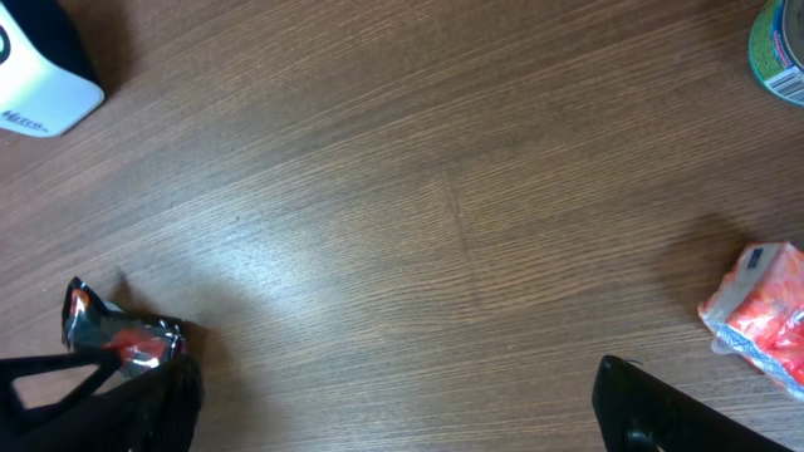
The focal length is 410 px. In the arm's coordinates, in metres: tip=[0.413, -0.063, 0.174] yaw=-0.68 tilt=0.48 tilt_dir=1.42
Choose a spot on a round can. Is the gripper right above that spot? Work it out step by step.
Round can: at (776, 32)
Going straight down, the gripper lands at: (470, 273)
Error right in the picture ~ 0.151 m
Error up in the picture ~ 0.130 m
Picture right, in the arm's axes = (cos(yaw), sin(yaw)) = (cos(-0.68), sin(-0.68)) = (0.778, -0.629)
Picture up, in the arm's axes = (-sin(yaw), cos(yaw)) = (0.629, 0.778)
Move = error right * picture right + error up * picture up = 0.151 * (0.778, -0.629) + 0.130 * (0.629, 0.778) = (0.199, 0.006) m
Goal = tip + move = (0.413, -0.063) + (0.199, 0.006) = (0.612, -0.057) m
Length of the move = sqrt(0.199**2 + 0.006**2) = 0.199 m
Lined up (within 0.02 m)? 0.199 >= 0.02, so no
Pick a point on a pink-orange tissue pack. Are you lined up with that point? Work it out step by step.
Pink-orange tissue pack: at (751, 313)
Going straight down, the gripper lands at: (470, 273)
Error right in the picture ~ 0.141 m
Error up in the picture ~ -0.008 m
Picture right, in the arm's axes = (cos(yaw), sin(yaw)) = (cos(-0.68), sin(-0.68)) = (0.778, -0.629)
Picture up, in the arm's axes = (-sin(yaw), cos(yaw)) = (0.629, 0.778)
Move = error right * picture right + error up * picture up = 0.141 * (0.778, -0.629) + (-0.008) * (0.629, 0.778) = (0.105, -0.095) m
Goal = tip + move = (0.413, -0.063) + (0.105, -0.095) = (0.518, -0.158) m
Length of the move = sqrt(0.105**2 + (-0.095)**2) = 0.142 m
Lined up (within 0.02 m)? 0.142 >= 0.02, so no
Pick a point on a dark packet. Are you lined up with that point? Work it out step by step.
Dark packet: at (98, 327)
Going straight down, the gripper lands at: (470, 273)
Error right in the picture ~ -0.310 m
Error up in the picture ~ -0.058 m
Picture right, in the arm's axes = (cos(yaw), sin(yaw)) = (cos(-0.68), sin(-0.68)) = (0.778, -0.629)
Picture up, in the arm's axes = (-sin(yaw), cos(yaw)) = (0.629, 0.778)
Move = error right * picture right + error up * picture up = -0.310 * (0.778, -0.629) + (-0.058) * (0.629, 0.778) = (-0.278, 0.150) m
Goal = tip + move = (0.413, -0.063) + (-0.278, 0.150) = (0.135, 0.087) m
Length of the move = sqrt((-0.278)**2 + 0.150**2) = 0.316 m
Lined up (within 0.02 m)? 0.316 >= 0.02, so no
